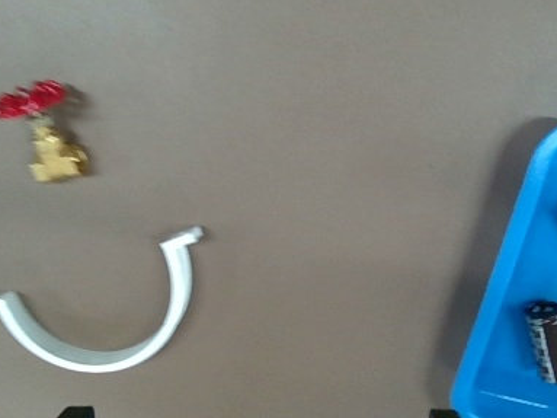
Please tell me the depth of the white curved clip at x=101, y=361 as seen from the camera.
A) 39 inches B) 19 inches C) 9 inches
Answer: B)
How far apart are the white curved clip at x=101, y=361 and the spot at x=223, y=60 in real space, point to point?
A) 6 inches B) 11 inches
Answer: B)
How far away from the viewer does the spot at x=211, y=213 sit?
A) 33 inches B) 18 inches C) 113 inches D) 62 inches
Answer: B)
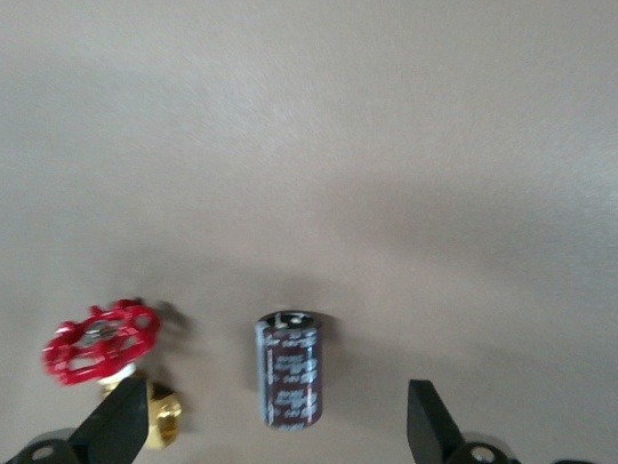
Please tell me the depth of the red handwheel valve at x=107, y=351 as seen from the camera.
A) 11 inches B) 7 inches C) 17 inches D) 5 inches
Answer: B)
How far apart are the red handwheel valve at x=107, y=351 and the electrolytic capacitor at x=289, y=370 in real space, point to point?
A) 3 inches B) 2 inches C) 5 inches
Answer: A)
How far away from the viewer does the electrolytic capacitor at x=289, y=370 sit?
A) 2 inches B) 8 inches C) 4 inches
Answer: B)
